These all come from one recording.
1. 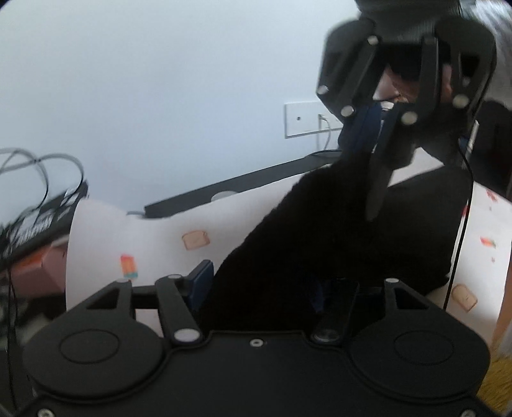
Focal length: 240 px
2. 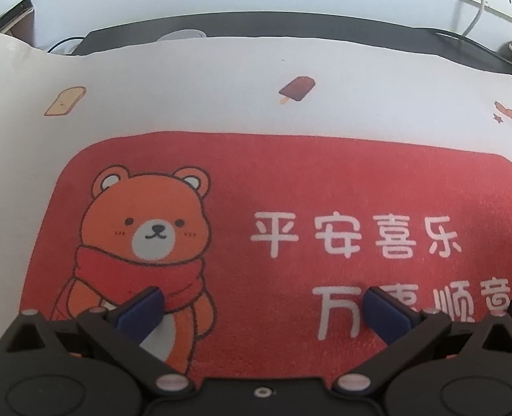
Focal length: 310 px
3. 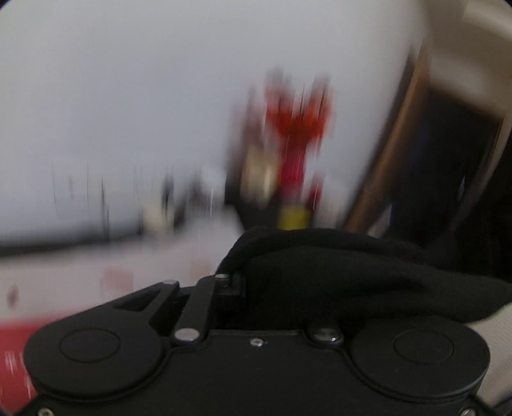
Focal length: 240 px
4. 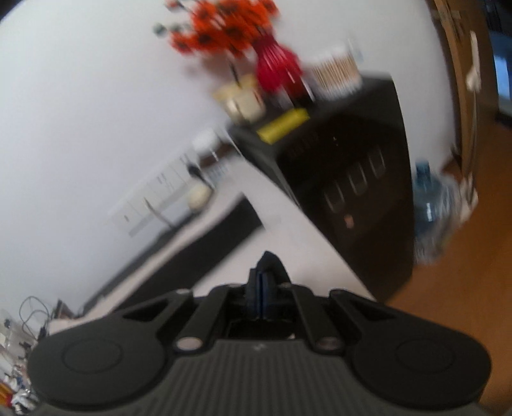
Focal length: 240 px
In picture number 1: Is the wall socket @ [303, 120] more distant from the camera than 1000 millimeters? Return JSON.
{"value": false}
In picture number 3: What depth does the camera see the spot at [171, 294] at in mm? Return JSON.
{"value_mm": 84}
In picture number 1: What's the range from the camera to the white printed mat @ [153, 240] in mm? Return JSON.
{"value_mm": 342}
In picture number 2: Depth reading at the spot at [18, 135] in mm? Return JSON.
{"value_mm": 215}
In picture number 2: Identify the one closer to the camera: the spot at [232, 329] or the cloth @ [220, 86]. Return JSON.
{"value": "spot at [232, 329]"}
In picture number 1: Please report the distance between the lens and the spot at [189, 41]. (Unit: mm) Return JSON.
{"value_mm": 400}
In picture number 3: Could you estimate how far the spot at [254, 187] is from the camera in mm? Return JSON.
{"value_mm": 690}
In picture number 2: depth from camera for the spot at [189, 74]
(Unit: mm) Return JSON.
{"value_mm": 246}
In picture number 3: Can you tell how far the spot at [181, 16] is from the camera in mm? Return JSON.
{"value_mm": 386}
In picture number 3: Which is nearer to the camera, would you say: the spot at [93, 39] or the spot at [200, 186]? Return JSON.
{"value": "spot at [93, 39]"}
